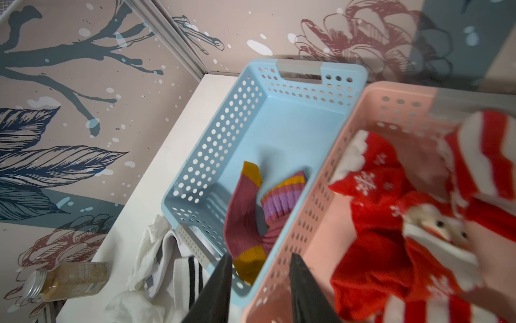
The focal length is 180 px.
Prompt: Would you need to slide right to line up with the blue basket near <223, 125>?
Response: No.

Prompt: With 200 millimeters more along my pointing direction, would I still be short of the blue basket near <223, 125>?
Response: Yes.

